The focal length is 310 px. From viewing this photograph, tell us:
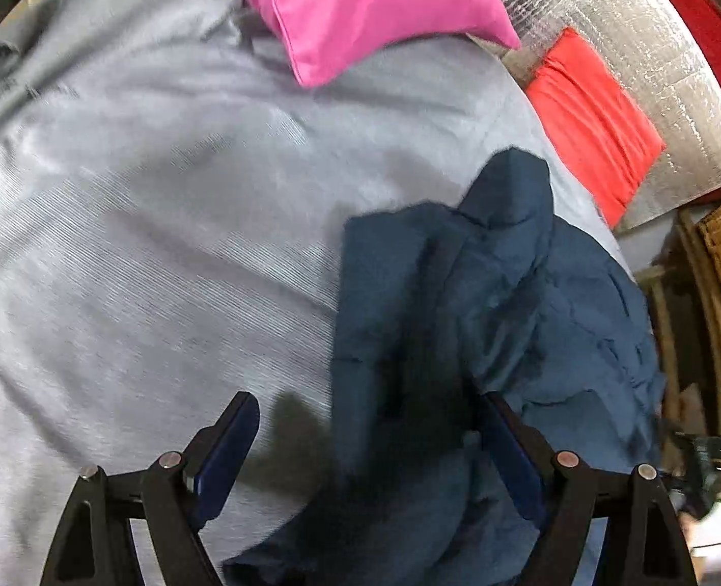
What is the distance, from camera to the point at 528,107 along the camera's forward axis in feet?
1.210

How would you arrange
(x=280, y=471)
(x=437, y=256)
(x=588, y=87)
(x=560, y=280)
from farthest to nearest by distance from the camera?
(x=588, y=87) → (x=560, y=280) → (x=437, y=256) → (x=280, y=471)

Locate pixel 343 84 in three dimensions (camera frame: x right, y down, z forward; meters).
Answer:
(-0.018, -0.208, 0.262)

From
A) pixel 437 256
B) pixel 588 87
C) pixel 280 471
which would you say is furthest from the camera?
pixel 588 87

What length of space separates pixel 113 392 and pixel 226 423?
67 millimetres

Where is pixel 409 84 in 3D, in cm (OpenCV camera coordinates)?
(5.1, -22.4, 27.8)

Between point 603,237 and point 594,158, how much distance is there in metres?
0.208

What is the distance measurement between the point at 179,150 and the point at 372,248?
0.129 m

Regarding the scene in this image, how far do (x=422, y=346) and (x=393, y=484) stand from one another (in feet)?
0.185

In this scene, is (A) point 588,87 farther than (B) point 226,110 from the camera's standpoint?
Yes

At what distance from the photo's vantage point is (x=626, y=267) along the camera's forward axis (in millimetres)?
541

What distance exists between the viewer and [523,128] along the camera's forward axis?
0.341 metres

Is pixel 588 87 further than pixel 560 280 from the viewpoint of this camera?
Yes

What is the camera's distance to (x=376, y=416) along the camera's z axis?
0.119m

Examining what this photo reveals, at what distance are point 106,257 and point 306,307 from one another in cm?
10.8

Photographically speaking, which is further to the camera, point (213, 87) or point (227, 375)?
point (213, 87)

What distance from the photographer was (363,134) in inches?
8.71

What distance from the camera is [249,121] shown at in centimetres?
17.5

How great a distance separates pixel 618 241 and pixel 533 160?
3.490 ft

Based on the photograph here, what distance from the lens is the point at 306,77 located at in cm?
17.7

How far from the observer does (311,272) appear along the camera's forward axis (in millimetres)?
162

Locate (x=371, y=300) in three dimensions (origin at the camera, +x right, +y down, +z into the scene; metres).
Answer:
(0.005, 0.003, 0.141)

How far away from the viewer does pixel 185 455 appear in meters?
0.066
